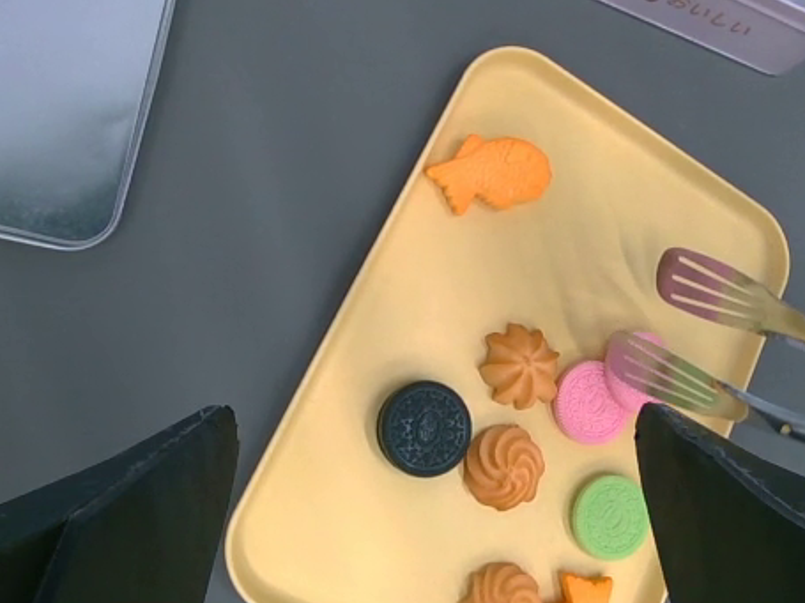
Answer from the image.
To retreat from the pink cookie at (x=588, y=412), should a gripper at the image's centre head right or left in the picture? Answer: Left.
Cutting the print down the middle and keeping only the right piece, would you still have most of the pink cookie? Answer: Yes.
